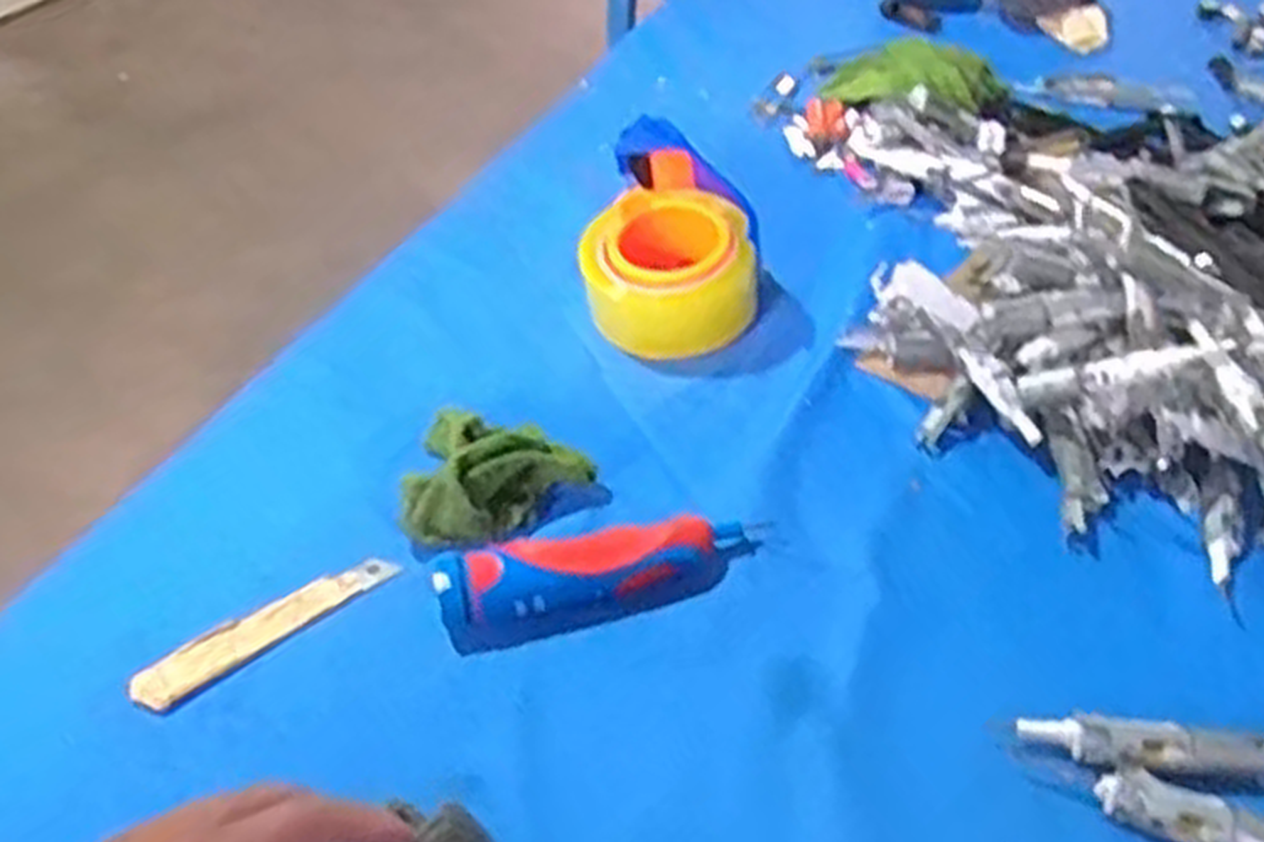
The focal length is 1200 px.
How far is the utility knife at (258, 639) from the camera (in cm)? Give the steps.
Edges: (132, 703), (376, 559)
True size across the view ~ 12.8 cm
Apparent size = sqrt((376 - 132)**2 + (703 - 559)**2) = 283 px
Depth = focal length * true size / apparent size = 1200 * 12.8 / 283 = 54.3 cm
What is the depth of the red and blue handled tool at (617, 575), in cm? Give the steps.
Edges: (435, 595), (765, 526)
True size across the view ~ 15.7 cm
Apparent size = sqrt((765 - 435)**2 + (595 - 526)**2) = 337 px
Depth = focal length * true size / apparent size = 1200 * 15.7 / 337 = 55.9 cm
